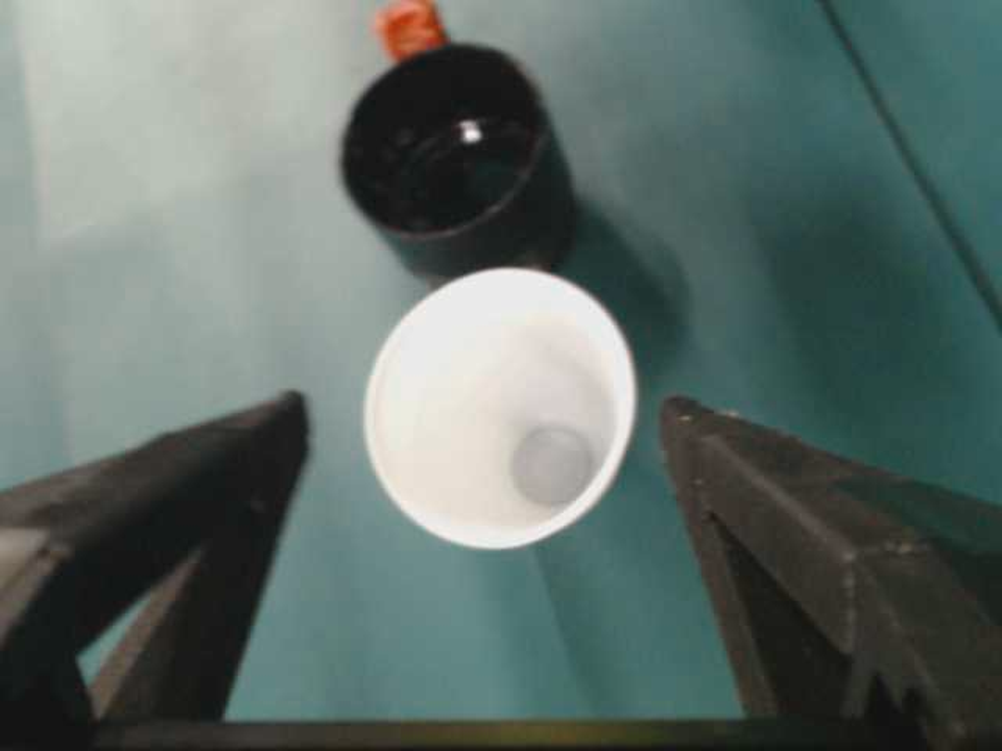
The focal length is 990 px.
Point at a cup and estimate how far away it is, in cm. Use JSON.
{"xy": [503, 390], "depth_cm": 33.8}
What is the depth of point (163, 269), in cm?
41.3
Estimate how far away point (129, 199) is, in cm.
43.0
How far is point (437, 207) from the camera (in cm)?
36.5
